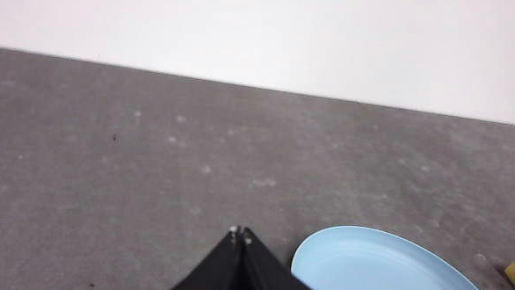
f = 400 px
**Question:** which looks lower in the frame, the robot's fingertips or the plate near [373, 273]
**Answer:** the plate near [373, 273]

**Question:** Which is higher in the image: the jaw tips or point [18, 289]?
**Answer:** the jaw tips

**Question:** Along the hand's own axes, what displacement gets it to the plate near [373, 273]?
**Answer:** right 5.3 inches / down 6.9 inches / forward 8.8 inches

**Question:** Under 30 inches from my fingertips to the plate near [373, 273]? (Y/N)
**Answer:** Y

